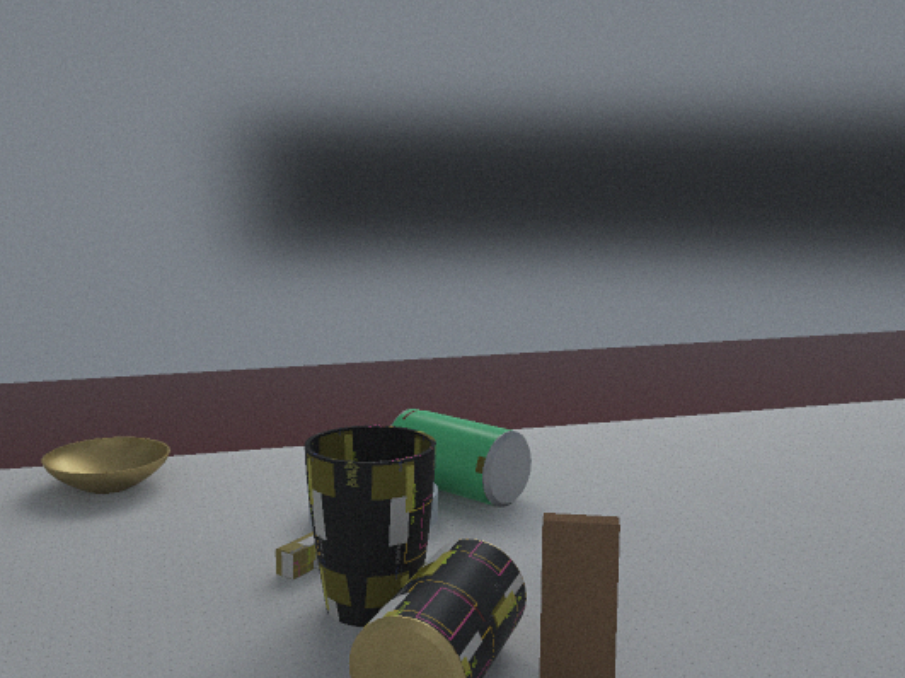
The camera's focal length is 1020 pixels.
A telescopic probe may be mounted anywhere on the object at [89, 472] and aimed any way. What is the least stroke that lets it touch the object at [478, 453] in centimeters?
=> 19.7 centimetres
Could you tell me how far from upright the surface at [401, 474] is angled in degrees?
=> 2°
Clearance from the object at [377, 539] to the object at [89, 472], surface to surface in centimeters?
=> 26.0 centimetres
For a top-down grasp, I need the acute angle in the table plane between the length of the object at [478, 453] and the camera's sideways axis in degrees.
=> 40°
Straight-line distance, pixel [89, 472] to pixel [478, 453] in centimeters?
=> 37.0 centimetres
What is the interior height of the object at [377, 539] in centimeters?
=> 10.8 centimetres
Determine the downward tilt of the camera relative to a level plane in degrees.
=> 11°
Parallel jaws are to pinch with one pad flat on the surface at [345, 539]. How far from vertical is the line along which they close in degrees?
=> 84°
